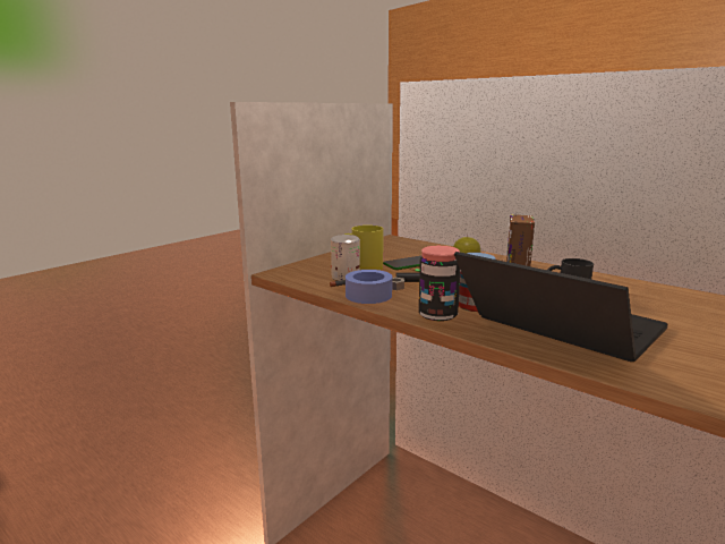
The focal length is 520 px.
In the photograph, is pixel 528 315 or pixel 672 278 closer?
pixel 528 315

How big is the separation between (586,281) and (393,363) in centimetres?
214.4

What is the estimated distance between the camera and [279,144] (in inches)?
54.68

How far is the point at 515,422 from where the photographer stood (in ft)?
5.812

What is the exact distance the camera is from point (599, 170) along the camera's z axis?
1412mm

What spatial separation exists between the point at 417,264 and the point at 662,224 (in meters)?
0.643

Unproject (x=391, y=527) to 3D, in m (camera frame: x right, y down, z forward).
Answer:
(0.098, 0.866, 1.750)

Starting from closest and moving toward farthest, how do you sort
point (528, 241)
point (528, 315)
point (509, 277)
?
point (509, 277), point (528, 315), point (528, 241)

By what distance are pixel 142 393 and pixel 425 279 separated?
205.3 centimetres

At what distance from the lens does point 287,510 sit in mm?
1701

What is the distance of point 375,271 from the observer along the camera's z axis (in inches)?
49.59

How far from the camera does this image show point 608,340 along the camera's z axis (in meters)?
0.894

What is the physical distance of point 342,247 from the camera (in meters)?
1.303

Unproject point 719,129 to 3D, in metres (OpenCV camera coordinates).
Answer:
(0.844, -0.336, 1.219)

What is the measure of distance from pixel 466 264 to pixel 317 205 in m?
0.679

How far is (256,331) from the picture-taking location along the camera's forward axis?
145.3 centimetres

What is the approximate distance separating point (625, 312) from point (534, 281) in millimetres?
150

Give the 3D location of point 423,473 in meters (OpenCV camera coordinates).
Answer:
(0.236, 0.784, 2.012)

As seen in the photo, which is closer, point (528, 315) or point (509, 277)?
point (509, 277)

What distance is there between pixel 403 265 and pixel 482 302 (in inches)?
16.56

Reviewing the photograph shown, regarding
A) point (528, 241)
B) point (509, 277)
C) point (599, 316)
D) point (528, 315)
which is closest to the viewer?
point (599, 316)

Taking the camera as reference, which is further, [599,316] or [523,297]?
[523,297]

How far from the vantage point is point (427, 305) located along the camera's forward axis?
1.077 meters
